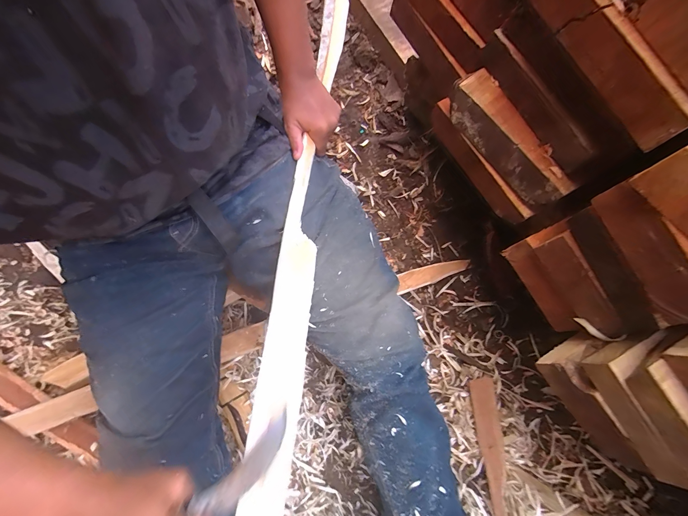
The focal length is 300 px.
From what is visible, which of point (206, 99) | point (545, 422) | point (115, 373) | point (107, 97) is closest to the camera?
point (107, 97)

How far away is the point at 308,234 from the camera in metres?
0.39

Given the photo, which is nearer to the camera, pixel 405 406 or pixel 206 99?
pixel 206 99

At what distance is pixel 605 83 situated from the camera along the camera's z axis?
26.9 centimetres

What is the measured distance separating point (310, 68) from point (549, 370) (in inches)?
19.58

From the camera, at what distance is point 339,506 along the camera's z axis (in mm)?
549

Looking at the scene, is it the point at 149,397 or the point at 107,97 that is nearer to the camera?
the point at 107,97

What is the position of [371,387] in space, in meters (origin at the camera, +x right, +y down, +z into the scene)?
(0.035, 0.168, 0.386)

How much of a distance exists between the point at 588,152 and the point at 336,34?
0.51m

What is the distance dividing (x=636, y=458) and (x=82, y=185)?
1.917 feet

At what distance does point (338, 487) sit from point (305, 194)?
1.718ft

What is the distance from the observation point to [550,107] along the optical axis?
33.3cm

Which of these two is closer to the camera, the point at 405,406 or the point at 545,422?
the point at 405,406

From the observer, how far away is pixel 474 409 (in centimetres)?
56.0

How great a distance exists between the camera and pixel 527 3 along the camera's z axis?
0.31m

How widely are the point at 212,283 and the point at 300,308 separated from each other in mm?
174

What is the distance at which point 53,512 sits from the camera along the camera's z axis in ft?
0.77

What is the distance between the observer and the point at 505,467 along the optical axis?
0.53m

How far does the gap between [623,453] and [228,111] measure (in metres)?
0.54

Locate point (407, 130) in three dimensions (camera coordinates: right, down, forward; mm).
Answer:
(141, -285, 670)

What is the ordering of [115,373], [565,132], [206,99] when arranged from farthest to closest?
[115,373] > [565,132] > [206,99]

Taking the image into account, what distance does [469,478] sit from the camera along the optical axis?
536 mm

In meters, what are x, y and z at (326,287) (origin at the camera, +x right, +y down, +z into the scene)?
(-0.023, 0.038, 0.388)
